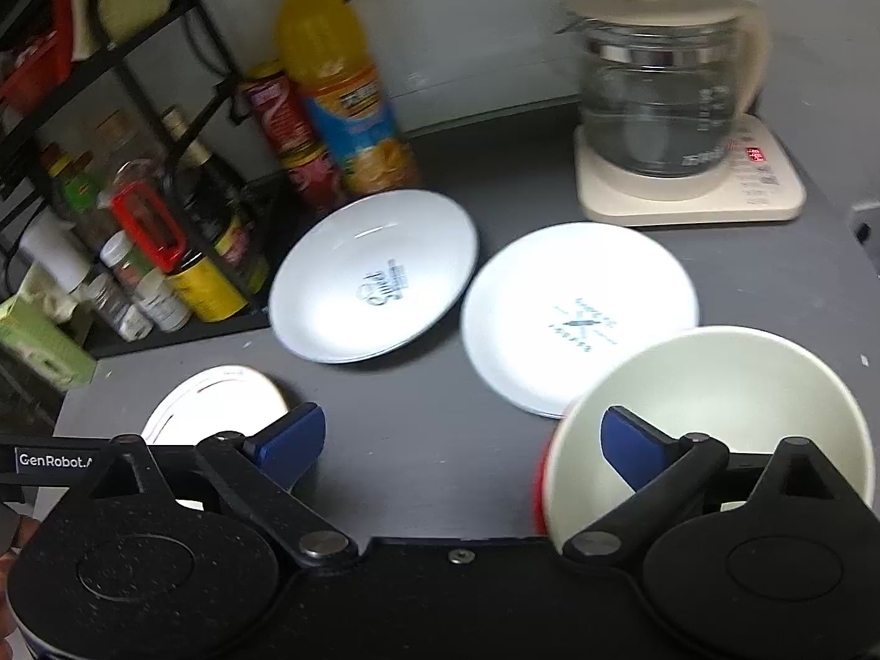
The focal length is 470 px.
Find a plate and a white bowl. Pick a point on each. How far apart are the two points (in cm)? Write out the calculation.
Plate: at (380, 270), depth ~ 44.9 cm
White bowl: at (747, 387), depth ~ 21.3 cm
Gap in the image plane ~ 24.2 cm
Depth gap = 44.9 - 21.3 = 23.6 cm
Total distance = sqrt(gap in the image plane**2 + depth gap**2) = sqrt(24.2**2 + 23.6**2) = 33.8 cm
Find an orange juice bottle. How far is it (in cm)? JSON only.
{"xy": [321, 45], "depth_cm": 35.4}
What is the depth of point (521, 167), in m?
0.50
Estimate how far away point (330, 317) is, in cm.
42.6
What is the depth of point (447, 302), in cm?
36.9
